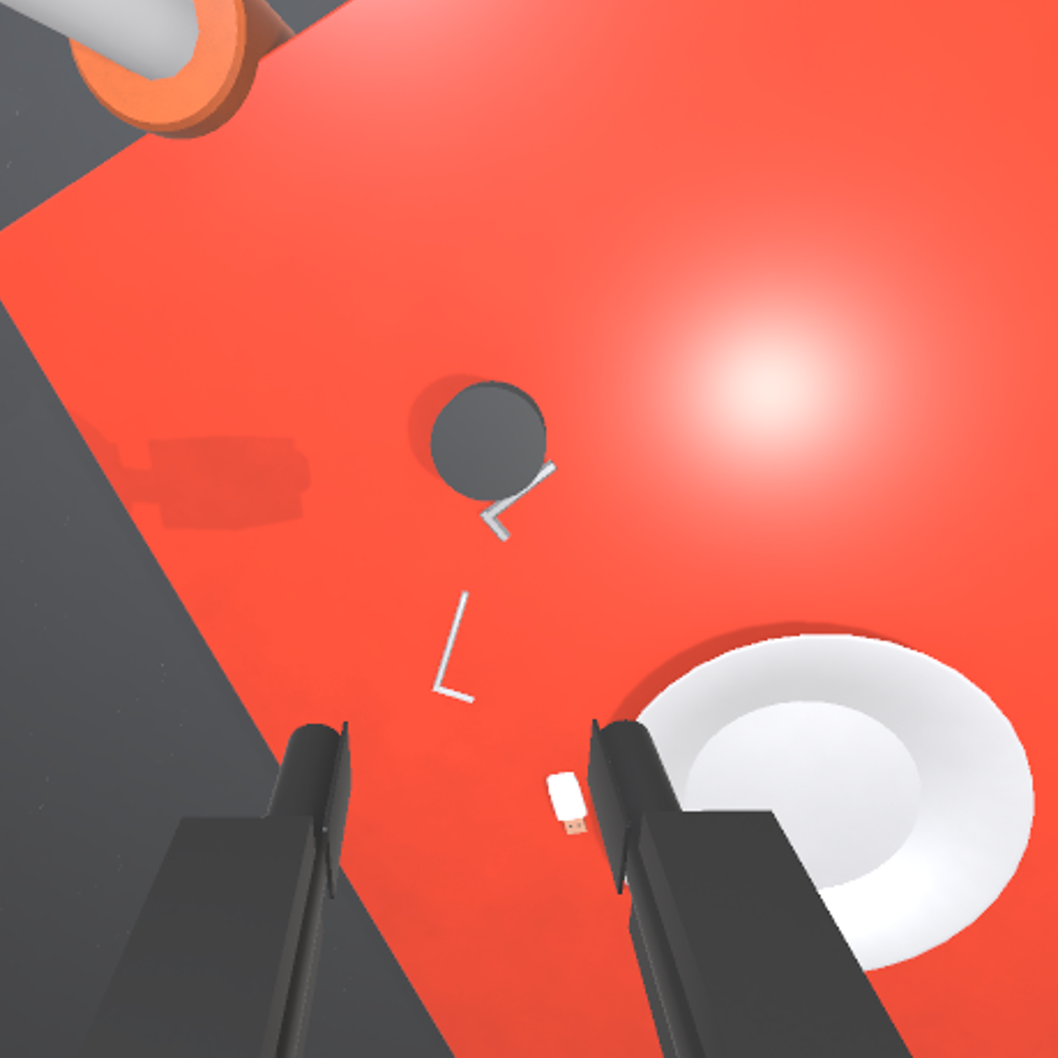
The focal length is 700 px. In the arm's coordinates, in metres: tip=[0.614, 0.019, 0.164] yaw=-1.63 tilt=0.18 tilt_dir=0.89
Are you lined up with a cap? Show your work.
Cap: pixel (489, 441)
Where the gripper would land: (514, 491)
Offset right in the picture ~ -0.012 m
Offset up in the picture ~ 0.032 m
Picture right, in the arm's axes = (cos(yaw), sin(yaw)) = (cos(-1.63), sin(-1.63)) = (-0.059, -0.998)
Picture up, in the arm's axes = (-sin(yaw), cos(yaw)) = (0.998, -0.059)
Move = offset right * picture right + offset up * picture up = -0.012 * (-0.059, -0.998) + 0.032 * (0.998, -0.059) = (0.033, 0.010) m
New position = tip + move = (0.614, 0.019) + (0.033, 0.010) = (0.647, 0.029) m
Distance to move = sqrt(0.033**2 + 0.010**2) = 0.034 m
Lined up (within 0.02 m)? 0.034 >= 0.02, so no
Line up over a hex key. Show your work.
Hex key: pixel (501, 508)
Where the gripper would land: (514, 491)
Offset right in the picture ~ -0.007 m
Offset up in the picture ~ -0.009 m
Picture right, in the arm's axes = (cos(yaw), sin(yaw)) = (cos(-1.63), sin(-1.63)) = (-0.059, -0.998)
Picture up, in the arm's axes = (-sin(yaw), cos(yaw)) = (0.998, -0.059)
Move = offset right * picture right + offset up * picture up = -0.007 * (-0.059, -0.998) + (-0.009) * (0.998, -0.059) = (-0.009, 0.008) m
New position = tip + move = (0.614, 0.019) + (-0.009, 0.008) = (0.605, 0.027) m
Distance to move = sqrt((-0.009)**2 + 0.008**2) = 0.012 m
Already lined up (within 0.02 m)? 0.012 < 0.02, so yes
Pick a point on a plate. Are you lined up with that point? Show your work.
Plate: pixel (858, 777)
Where the gripper would land: (514, 491)
Offset right in the picture ~ 0.199 m
Offset up in the picture ~ -0.164 m
Picture right, in the arm's axes = (cos(yaw), sin(yaw)) = (cos(-1.63), sin(-1.63)) = (-0.059, -0.998)
Picture up, in the arm's axes = (-sin(yaw), cos(yaw)) = (0.998, -0.059)
Move = offset right * picture right + offset up * picture up = 0.199 * (-0.059, -0.998) + (-0.164) * (0.998, -0.059) = (-0.175, -0.189) m
New position = tip + move = (0.614, 0.019) + (-0.175, -0.189) = (0.439, -0.170) m
Distance to move = sqrt((-0.175)**2 + (-0.189)**2) = 0.258 m
Lined up (within 0.02 m)? 0.258 >= 0.02, so no
